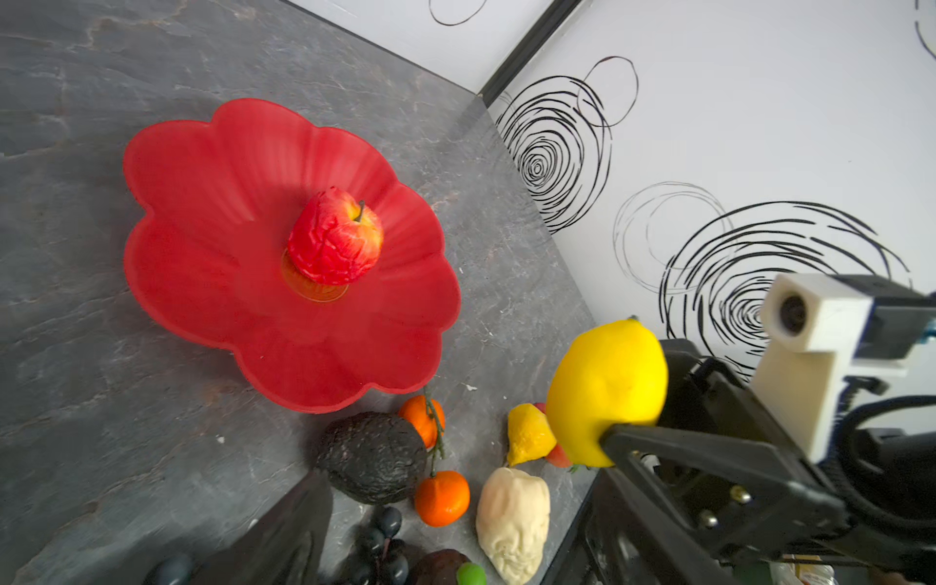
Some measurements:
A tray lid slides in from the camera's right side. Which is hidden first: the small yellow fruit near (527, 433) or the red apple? The small yellow fruit
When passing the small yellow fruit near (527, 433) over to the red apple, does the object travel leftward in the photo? Yes
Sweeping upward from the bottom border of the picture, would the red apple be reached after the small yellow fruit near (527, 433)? Yes
